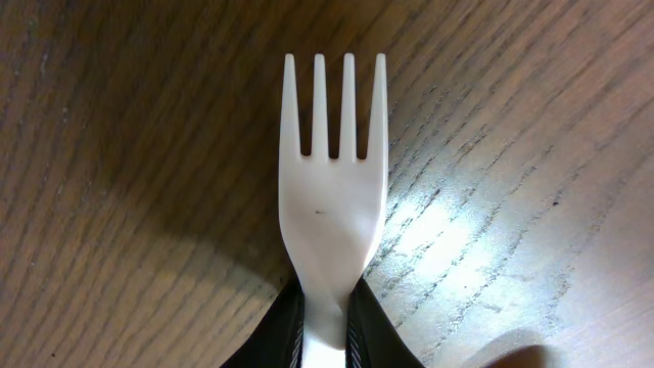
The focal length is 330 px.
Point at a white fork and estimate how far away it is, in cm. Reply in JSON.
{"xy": [332, 189], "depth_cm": 7.7}
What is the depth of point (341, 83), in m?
0.07
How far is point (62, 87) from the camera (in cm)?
7.2
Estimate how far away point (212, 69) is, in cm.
7.0
